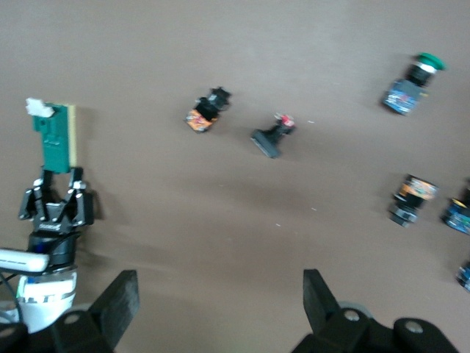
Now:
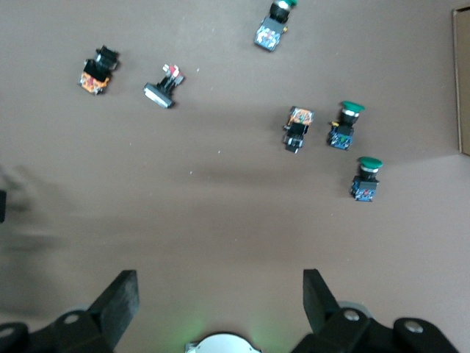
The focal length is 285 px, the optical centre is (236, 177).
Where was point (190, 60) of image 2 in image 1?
[305, 111]
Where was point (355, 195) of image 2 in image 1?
[467, 285]
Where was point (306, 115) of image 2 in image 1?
[428, 190]
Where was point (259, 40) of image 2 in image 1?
[389, 101]
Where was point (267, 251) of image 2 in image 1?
hidden
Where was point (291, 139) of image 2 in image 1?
[399, 210]
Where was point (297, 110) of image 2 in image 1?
[417, 182]
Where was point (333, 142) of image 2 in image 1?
[451, 222]
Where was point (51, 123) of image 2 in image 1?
[147, 152]
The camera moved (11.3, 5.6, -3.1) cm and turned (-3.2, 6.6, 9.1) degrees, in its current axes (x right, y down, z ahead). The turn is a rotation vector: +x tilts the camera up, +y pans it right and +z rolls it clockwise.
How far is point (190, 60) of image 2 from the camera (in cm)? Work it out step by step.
Match in image 1: (305, 111)
Lens distortion: small
Corrected for the turn = (305, 111) rotated by (3.2, -6.6, -9.1) degrees = (260, 88)
Disparity in x = 260 − 190 = 70 px
Pixels from centre = 260 − 236 = 24 px
Depth = (focal length × move right − pixels from centre × move ahead) / disparity = (285 × 11.3 − 24 × (-3.1)) / 70 = (3220.5 − (-74.4)) / 70 = 3294.9 / 70 = 47.1 cm
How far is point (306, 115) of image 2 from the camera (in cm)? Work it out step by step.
Match in image 1: (428, 190)
Lens distortion: small
Corrected for the turn = (428, 190) rotated by (3.2, -6.6, -9.1) degrees = (382, 148)
Disparity in x = 382 − 306 = 76 px
Pixels from centre = 382 − 236 = 146 px
Depth = (focal length × move right − pixels from centre × move ahead) / disparity = (285 × 11.3 − 146 × (-3.1)) / 76 = (3220.5 − (-452.6)) / 76 = 3673.1 / 76 = 48.3 cm
